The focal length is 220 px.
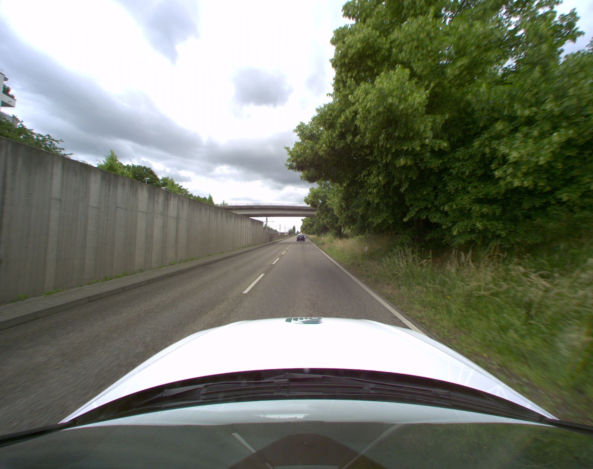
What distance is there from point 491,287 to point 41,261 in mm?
9259

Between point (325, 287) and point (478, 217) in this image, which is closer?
point (478, 217)

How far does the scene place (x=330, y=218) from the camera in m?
22.8

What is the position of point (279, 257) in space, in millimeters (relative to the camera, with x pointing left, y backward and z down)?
(1475, -15288, 1646)

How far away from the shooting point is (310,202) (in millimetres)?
22412

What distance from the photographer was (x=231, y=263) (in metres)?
12.3

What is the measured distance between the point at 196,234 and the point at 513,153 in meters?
13.2

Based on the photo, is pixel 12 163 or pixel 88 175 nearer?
pixel 12 163

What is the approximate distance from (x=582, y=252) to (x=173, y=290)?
29.5 feet

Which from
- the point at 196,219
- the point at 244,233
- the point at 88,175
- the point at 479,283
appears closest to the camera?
the point at 479,283

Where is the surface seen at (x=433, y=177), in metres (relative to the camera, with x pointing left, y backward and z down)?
(-3.76, -6.29, -1.55)

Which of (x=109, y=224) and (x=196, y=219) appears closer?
(x=109, y=224)

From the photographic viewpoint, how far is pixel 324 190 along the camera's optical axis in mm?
23072

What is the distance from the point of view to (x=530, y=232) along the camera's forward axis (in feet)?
18.9

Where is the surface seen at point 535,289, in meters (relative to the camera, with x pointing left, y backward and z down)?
(-3.71, -3.51, 0.87)

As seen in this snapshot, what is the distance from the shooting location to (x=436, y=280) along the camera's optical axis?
5276mm

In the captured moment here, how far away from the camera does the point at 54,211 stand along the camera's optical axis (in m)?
5.38

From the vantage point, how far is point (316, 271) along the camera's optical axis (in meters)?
9.04

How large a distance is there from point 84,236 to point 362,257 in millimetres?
9774

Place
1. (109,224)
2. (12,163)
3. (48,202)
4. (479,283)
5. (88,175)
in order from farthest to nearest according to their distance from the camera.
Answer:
(109,224) > (88,175) > (48,202) > (12,163) > (479,283)

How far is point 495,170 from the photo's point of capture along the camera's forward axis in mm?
4179

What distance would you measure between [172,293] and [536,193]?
28.0 ft

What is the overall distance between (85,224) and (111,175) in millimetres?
1773
